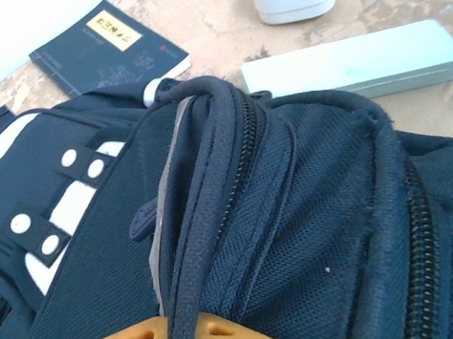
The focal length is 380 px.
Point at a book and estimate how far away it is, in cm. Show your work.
Pixel: (108, 49)
Edges: (66, 92), (150, 31)
Size in the image = √((150 - 66)² + (92 - 31)²) = 104 px
Physical size ≈ 13.3 cm
Depth = focal length · physical size / size in the image = 380 · 13.3 / 104 = 48.6 cm
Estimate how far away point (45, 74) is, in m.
0.478
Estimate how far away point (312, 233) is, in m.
0.099
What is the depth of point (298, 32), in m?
0.433
